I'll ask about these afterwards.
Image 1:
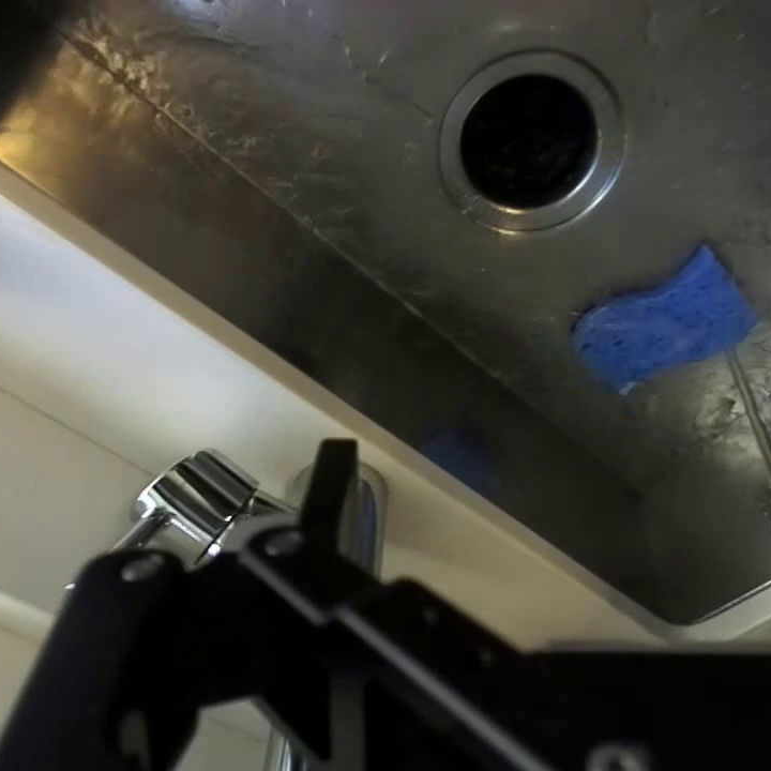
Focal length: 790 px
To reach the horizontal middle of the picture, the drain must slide left.
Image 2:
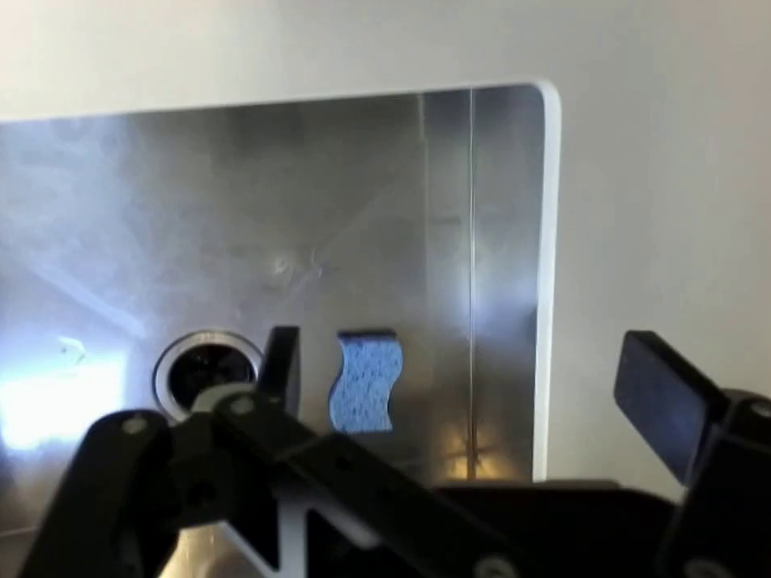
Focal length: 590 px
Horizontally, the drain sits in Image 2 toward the left.
